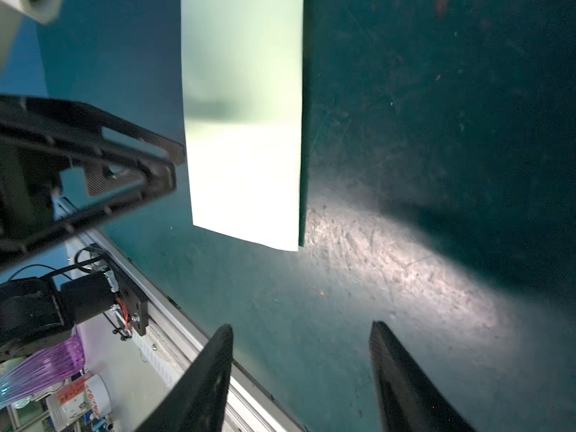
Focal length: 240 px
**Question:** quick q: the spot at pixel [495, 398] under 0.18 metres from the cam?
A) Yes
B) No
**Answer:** A

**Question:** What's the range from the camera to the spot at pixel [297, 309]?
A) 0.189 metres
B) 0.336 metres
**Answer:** A

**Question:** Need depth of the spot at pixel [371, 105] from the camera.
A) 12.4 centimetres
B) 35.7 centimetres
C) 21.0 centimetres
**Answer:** A

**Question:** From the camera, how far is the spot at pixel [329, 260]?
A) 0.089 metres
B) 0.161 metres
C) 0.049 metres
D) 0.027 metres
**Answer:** B

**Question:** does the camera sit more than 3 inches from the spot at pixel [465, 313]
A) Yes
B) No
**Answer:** A

